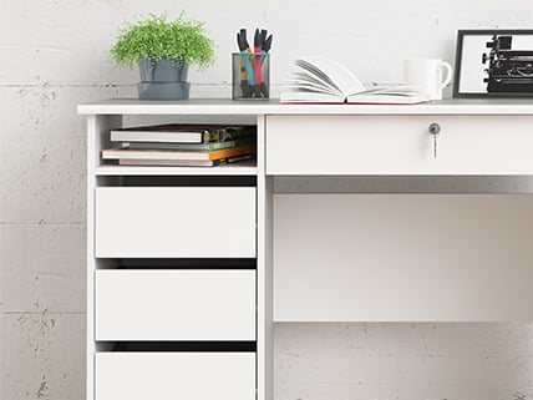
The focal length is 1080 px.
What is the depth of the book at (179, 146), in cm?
260.0
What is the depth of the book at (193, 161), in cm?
260.4
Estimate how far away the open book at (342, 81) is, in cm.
260.9
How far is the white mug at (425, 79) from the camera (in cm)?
279.9
